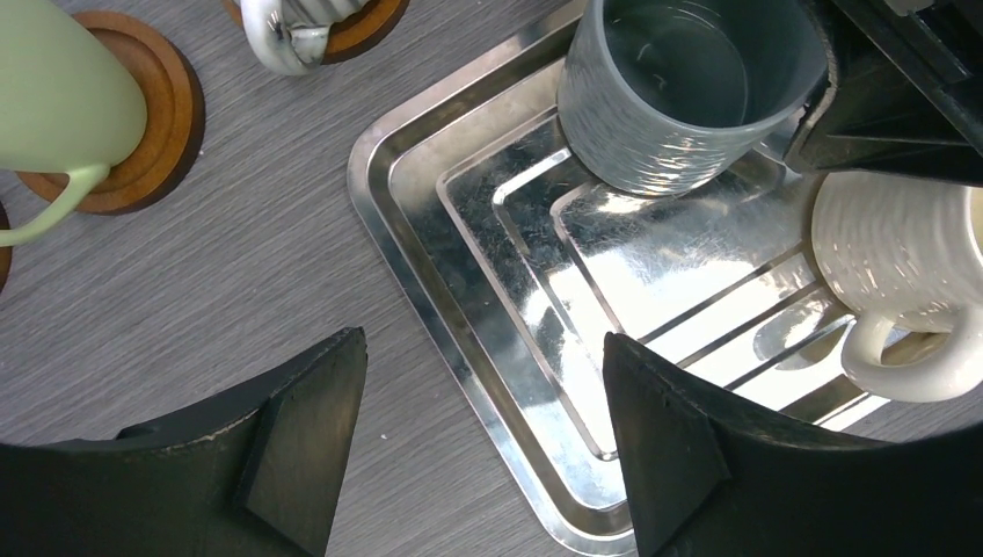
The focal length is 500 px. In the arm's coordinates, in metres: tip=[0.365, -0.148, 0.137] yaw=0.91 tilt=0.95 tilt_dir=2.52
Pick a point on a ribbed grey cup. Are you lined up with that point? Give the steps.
Ribbed grey cup: at (656, 156)
Where the gripper would land if lowered vertically: (497, 331)
Offset right in the picture ≈ 0.069 m
Offset up in the picture ≈ 0.075 m
Picture right, in the arm's axes = (cos(yaw), sin(yaw)) = (cos(0.91), sin(0.91)) = (0.614, 0.790)
Picture up, in the arm's axes = (-sin(yaw), cos(yaw)) = (-0.790, 0.614)
Move = offset right · picture right + offset up · picture up = 0.069 · (0.614, 0.790) + 0.075 · (-0.790, 0.614) = (-0.017, 0.101) m
New position = tip + move = (0.365, -0.148) + (-0.017, 0.101) = (0.348, -0.047) m
Distance to move = √((-0.017)² + 0.101²) = 0.102 m
Lined up (within 0.02 m)? 0.102 ≥ 0.02, so no
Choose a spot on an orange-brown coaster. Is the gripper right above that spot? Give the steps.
Orange-brown coaster: at (145, 176)
Where the gripper would land if lowered vertically: (497, 331)
Offset right in the picture ≈ -0.187 m
Offset up in the picture ≈ 0.081 m
Picture right, in the arm's axes = (cos(yaw), sin(yaw)) = (cos(0.91), sin(0.91)) = (0.614, 0.790)
Picture up, in the arm's axes = (-sin(yaw), cos(yaw)) = (-0.790, 0.614)
Move = offset right · picture right + offset up · picture up = -0.187 · (0.614, 0.790) + 0.081 · (-0.790, 0.614) = (-0.179, -0.098) m
New position = tip + move = (0.365, -0.148) + (-0.179, -0.098) = (0.186, -0.246) m
Distance to move = √((-0.179)² + (-0.098)²) = 0.204 m
Lined up (within 0.02 m)? 0.204 ≥ 0.02, so no
